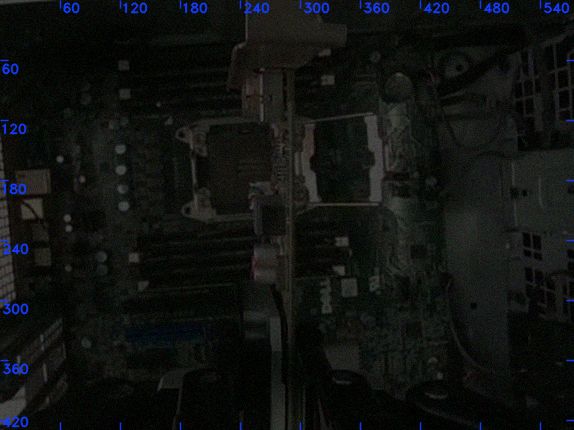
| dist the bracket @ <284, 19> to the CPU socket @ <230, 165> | 26 centimetres |
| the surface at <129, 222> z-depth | 38 centimetres |
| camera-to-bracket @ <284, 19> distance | 13 centimetres |
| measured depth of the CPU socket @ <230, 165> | 39 centimetres |
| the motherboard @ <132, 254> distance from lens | 37 centimetres |
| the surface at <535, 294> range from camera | 42 centimetres |
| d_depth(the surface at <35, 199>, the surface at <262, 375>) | 21 centimetres |
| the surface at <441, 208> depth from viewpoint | 41 centimetres |
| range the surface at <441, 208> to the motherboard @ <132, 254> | 23 centimetres |
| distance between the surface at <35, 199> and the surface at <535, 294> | 37 centimetres |
